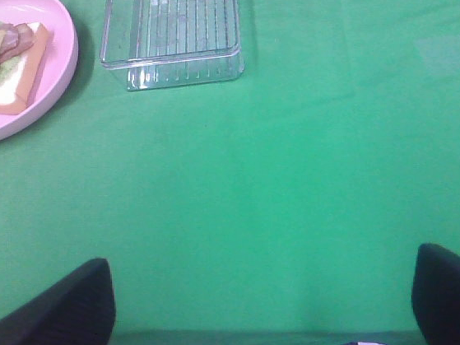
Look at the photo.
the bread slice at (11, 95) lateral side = left
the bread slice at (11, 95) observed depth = 16 inches
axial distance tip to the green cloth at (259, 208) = 9 inches
